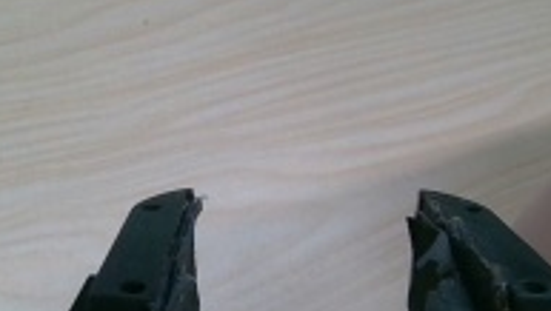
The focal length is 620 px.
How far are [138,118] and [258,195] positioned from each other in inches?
2.16

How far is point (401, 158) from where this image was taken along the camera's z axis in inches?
10.01

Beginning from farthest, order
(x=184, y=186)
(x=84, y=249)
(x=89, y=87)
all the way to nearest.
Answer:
(x=89, y=87) → (x=184, y=186) → (x=84, y=249)

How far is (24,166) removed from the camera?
207 mm

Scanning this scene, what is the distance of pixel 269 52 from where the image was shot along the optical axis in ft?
0.926

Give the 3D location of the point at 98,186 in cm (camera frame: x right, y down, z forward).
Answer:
(-6.0, 1.1, 20.9)

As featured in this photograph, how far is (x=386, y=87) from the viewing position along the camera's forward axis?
0.935 feet

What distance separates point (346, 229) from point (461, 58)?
0.137 m

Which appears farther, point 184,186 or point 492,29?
point 492,29

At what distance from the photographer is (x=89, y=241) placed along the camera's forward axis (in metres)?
0.193

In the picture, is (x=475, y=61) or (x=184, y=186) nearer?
(x=184, y=186)

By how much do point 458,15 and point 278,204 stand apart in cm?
18.0

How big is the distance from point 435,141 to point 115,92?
0.133 m

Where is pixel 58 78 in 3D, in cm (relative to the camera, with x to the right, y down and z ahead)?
(-8.4, -2.9, 24.0)

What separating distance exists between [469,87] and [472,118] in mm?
23

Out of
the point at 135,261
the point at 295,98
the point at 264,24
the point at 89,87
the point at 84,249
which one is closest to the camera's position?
the point at 135,261

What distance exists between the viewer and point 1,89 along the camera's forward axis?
0.229 m

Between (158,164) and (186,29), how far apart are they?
8.2 cm

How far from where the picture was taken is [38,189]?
202mm

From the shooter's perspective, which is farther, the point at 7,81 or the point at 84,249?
the point at 7,81

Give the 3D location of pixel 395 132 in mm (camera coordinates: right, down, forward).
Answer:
(50, -9, 265)

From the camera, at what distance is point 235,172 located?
227 mm

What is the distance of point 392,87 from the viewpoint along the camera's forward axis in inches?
11.26
